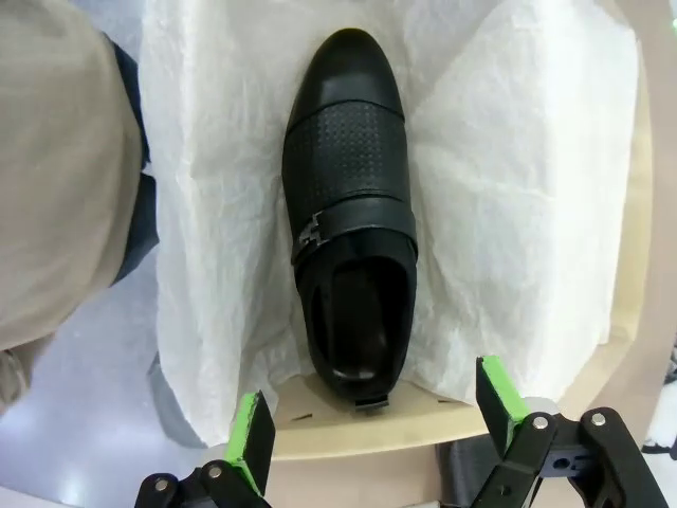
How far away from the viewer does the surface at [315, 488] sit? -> 14.6 inches
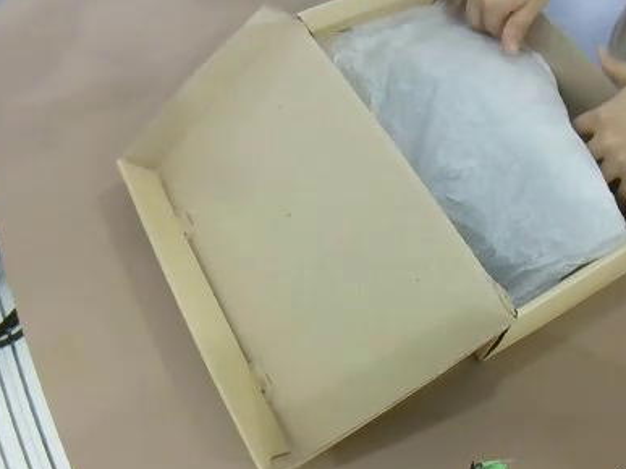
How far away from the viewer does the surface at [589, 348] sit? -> 17.0 inches
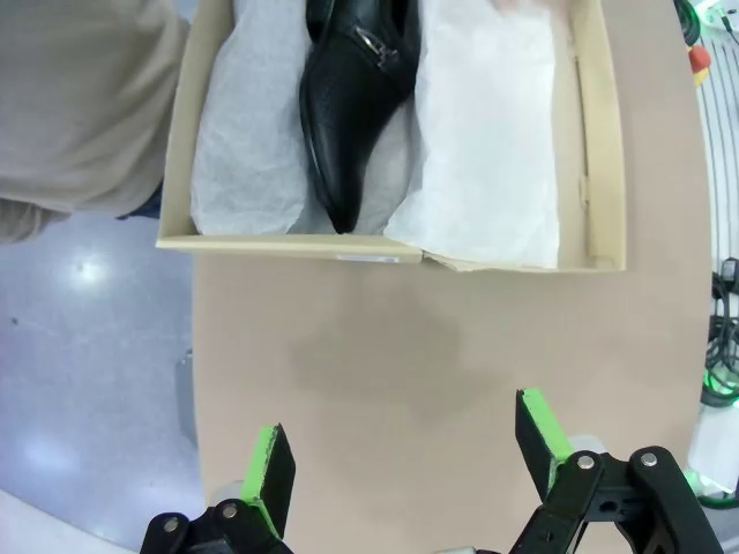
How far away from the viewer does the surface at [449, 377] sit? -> 16.2 inches
